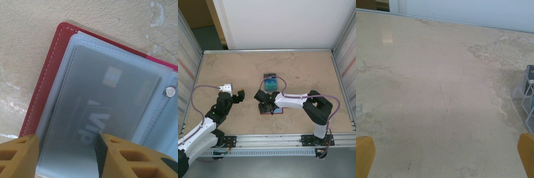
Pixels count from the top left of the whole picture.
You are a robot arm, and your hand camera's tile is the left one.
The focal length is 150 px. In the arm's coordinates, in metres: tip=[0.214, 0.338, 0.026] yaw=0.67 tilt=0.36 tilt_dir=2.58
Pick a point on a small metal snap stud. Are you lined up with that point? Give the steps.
Small metal snap stud: at (170, 91)
Spot straight below the gripper: (69, 138)
Error right in the picture: about 0.062 m
Error up in the picture: about 0.031 m
Picture right, in the arm's axes = (cos(yaw), sin(yaw)) = (cos(0.67), sin(0.67)) = (0.784, 0.621)
Picture up, in the arm's axes = (-sin(yaw), cos(yaw)) = (-0.621, 0.784)
Move = error right * picture right + error up * picture up = 0.062 * (0.784, 0.621) + 0.031 * (-0.621, 0.784) = (0.029, 0.063) m
Target = tip + move = (0.214, 0.338) + (0.029, 0.063) = (0.243, 0.401) m
Length of the move = sqrt(0.029^2 + 0.063^2) = 0.069 m
Lined up (within 0.02 m)? 0.069 >= 0.02, so no
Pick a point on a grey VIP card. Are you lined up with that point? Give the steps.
Grey VIP card: at (112, 100)
Spot straight below the gripper: (69, 138)
Error right in the picture: about 0.027 m
Error up in the picture: about 0.026 m
Picture right, in the arm's axes = (cos(yaw), sin(yaw)) = (cos(0.67), sin(0.67)) = (0.784, 0.621)
Picture up, in the arm's axes = (-sin(yaw), cos(yaw)) = (-0.621, 0.784)
Move = error right * picture right + error up * picture up = 0.027 * (0.784, 0.621) + 0.026 * (-0.621, 0.784) = (0.005, 0.037) m
Target = tip + move = (0.214, 0.338) + (0.005, 0.037) = (0.219, 0.375) m
Length of the move = sqrt(0.005^2 + 0.037^2) = 0.037 m
Lined up (within 0.02 m)? 0.037 >= 0.02, so no
